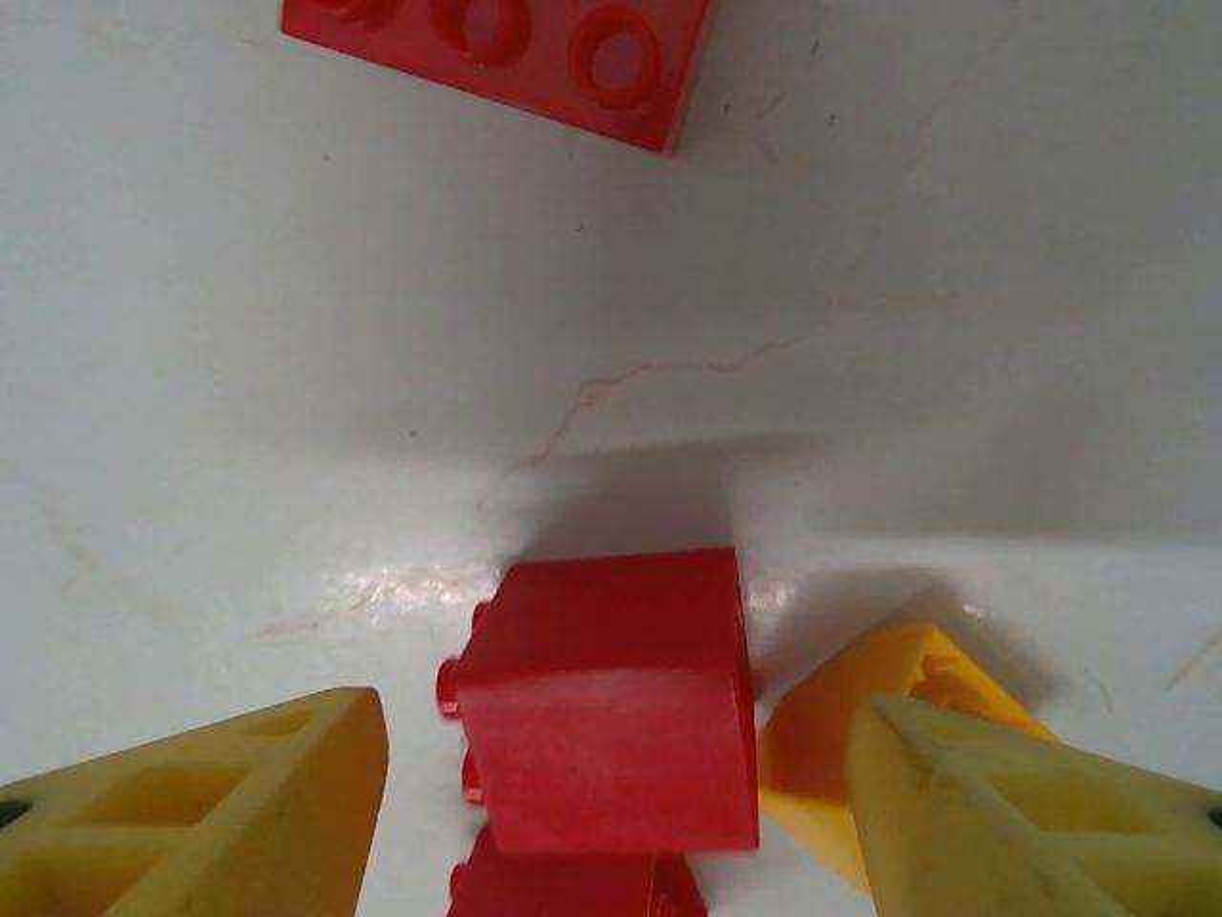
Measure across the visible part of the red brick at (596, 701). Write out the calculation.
Actual size ≈ 4.3 cm
Edges: (585, 560), (609, 853)
Size in the image = sqrt((609 - 585)^2 + (853 - 560)^2) = 294 px
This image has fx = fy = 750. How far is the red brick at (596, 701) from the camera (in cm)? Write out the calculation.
Distance = focal length * actual size / size in the image = 750 * 4.3 / 294 = 11.0 cm
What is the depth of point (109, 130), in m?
0.113
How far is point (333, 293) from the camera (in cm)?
11.7
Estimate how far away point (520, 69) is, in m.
0.086
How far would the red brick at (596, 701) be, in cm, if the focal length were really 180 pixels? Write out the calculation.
Distance = focal length * actual size / size in the image = 180 * 4.3 / 294 = 2.6 cm
